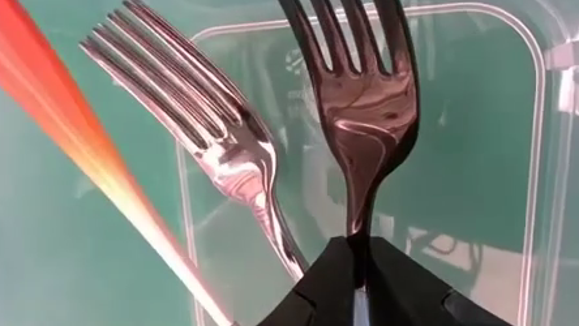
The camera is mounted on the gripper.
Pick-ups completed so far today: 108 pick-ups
[request] Under 30 centimetres from the camera, the fork near (348, 89)? Yes or no?
[reply] Yes
[request] Given the surface at (567, 47) and the surface at (244, 39), return the one farther from the camera.
[reply] Depth comparison of the surface at (567, 47) and the surface at (244, 39): the farther is the surface at (244, 39).
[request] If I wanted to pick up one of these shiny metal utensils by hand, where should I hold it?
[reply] By the handle, away from the prongs
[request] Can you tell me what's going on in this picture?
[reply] Black gripper fingers are at the neck of a shiny metal fork, with another fork and an orange-and-white handle nearby and a clear plastic tray below.
[request] What's the range from the camera to the surface at (159, 72) in centimetres?
[reply] From where the picture was taken, the surface at (159, 72) is about 14.9 centimetres away.
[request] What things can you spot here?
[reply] Two forks, a clear plastic tray, an orange-and-white handle, black gripper fingers
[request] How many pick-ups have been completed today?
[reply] 108 pick-ups have been completed so far today.
